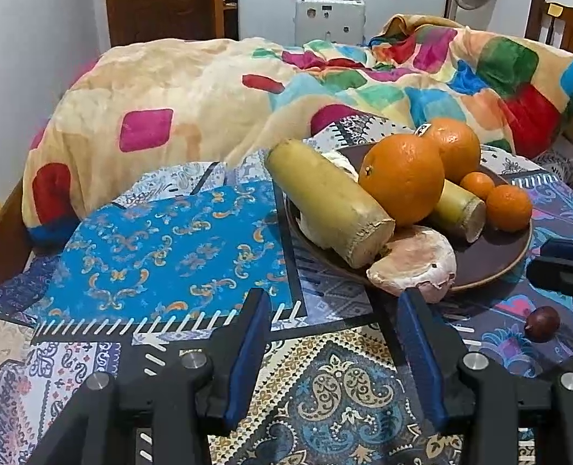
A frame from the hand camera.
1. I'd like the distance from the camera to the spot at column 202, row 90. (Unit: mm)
Roughly 541 mm from the viewpoint.
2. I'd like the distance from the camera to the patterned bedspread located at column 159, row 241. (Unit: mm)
Roughly 253 mm from the viewpoint.
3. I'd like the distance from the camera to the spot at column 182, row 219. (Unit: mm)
Roughly 270 mm from the viewpoint.
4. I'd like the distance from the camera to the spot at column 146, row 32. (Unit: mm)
Roughly 2060 mm from the viewpoint.
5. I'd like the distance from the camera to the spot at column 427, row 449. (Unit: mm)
Roughly 125 mm from the viewpoint.
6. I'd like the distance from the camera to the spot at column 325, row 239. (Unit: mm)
Roughly 194 mm from the viewpoint.
